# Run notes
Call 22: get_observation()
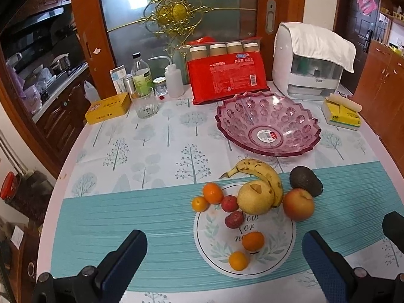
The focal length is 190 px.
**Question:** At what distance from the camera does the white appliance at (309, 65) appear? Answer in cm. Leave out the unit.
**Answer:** 51.0

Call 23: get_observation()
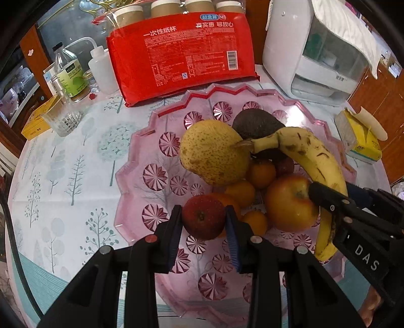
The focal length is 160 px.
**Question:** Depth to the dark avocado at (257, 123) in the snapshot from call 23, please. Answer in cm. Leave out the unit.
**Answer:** 15.3

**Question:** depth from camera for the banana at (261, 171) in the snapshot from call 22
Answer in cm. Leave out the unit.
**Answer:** 40.1

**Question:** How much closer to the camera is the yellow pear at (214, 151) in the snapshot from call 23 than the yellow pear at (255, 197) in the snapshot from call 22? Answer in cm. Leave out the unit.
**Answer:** 19.8

